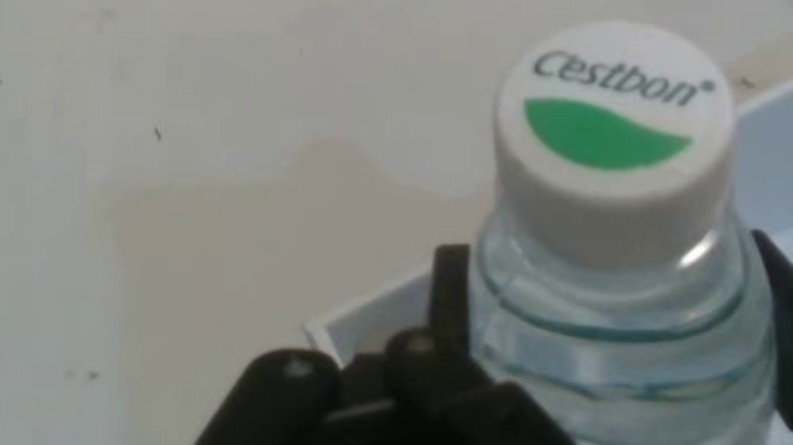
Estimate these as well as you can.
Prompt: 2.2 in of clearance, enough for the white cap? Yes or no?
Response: yes

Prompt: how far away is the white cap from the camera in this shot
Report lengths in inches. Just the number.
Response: 5.5

